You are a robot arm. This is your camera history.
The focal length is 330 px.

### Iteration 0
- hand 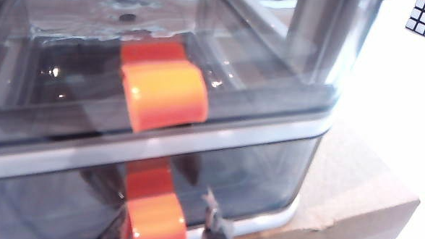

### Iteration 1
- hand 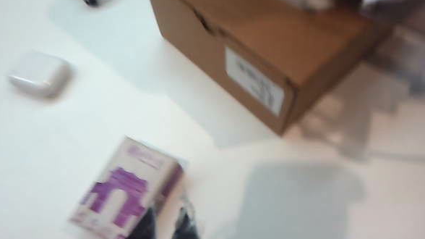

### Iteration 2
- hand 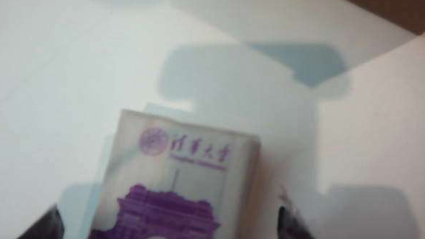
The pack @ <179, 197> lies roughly 1.4 cm from the fingertips.
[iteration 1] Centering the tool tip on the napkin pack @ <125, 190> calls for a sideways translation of 4.8 cm left.
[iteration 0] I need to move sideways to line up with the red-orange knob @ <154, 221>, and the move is 0.4 cm left.
